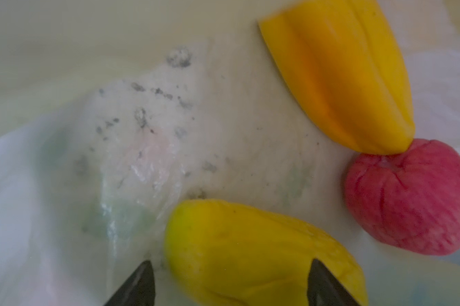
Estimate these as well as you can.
If you listed the objects in the order a Hebrew reader scans a line, which comes first, the pink-red round fruit at (411, 198) or the yellow fruit at (257, 265)?
Answer: the pink-red round fruit
If this photo were mirrored top-to-bottom, would the pink-red round fruit at (411, 198) appear on the right or left of the yellow fruit at (257, 265)?
Answer: right
